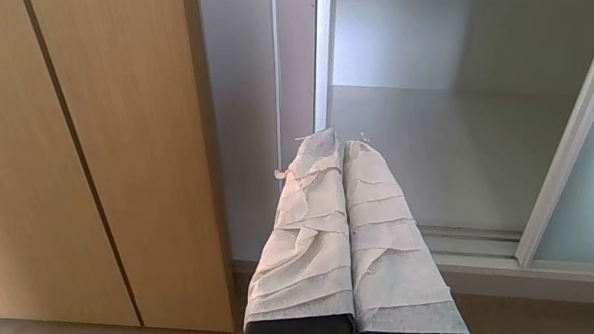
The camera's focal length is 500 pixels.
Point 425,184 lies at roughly 1.021 m from the camera.
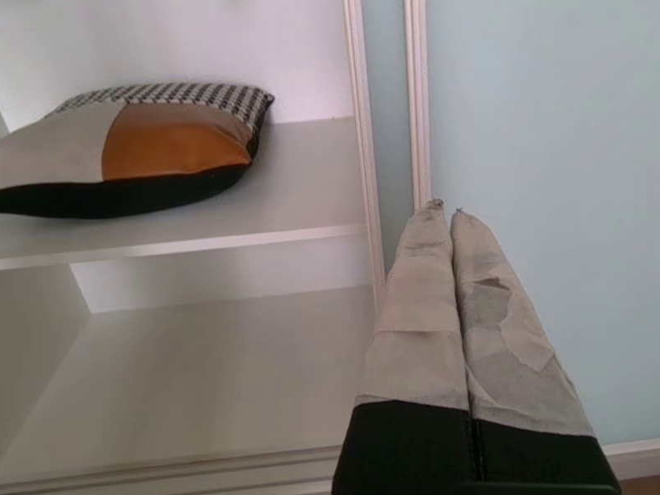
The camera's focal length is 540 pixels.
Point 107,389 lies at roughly 1.180 m from the camera.
